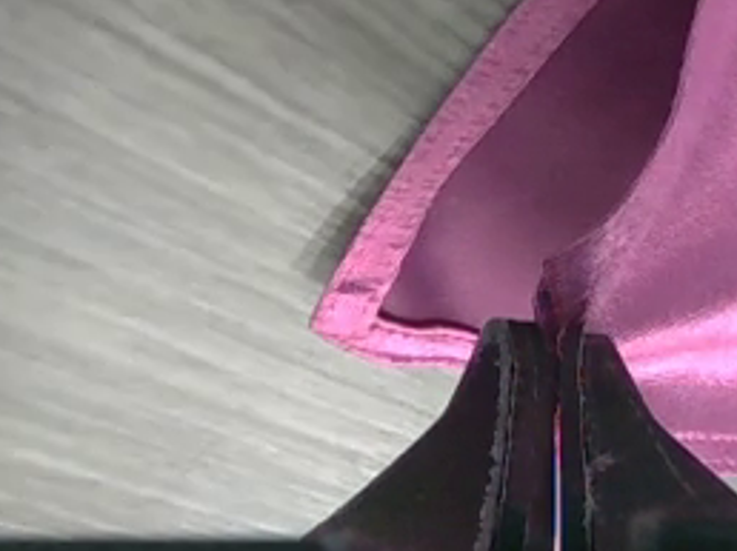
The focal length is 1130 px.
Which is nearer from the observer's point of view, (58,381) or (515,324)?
(515,324)

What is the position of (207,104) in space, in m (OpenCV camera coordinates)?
(-0.020, -0.022, 0.151)

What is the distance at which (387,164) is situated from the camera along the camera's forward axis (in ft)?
0.527

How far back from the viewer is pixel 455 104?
15.4 centimetres

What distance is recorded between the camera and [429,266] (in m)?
0.176

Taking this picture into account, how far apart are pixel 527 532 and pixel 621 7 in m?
0.087

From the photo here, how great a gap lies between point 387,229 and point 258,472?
0.212ft

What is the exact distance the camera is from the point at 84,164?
15.7 centimetres

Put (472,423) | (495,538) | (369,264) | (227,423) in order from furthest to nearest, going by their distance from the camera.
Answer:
(227,423)
(369,264)
(472,423)
(495,538)

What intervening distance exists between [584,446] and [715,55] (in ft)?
0.252

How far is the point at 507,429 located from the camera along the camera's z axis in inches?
4.11

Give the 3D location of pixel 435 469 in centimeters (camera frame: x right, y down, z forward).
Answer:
(0.6, 1.6, 9.6)

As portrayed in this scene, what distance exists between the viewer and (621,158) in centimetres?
16.4

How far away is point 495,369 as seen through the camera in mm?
124

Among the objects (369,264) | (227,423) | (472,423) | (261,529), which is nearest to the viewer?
(472,423)

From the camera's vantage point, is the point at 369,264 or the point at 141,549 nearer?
the point at 141,549

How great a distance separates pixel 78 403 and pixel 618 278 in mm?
90

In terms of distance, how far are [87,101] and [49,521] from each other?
97 millimetres

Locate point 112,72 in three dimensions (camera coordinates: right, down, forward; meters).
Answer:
(-0.031, -0.025, 0.147)

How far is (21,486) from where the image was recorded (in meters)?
0.208

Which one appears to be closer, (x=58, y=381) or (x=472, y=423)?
(x=472, y=423)

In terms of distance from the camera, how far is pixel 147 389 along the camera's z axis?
19.2cm

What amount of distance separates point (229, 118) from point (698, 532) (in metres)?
0.126
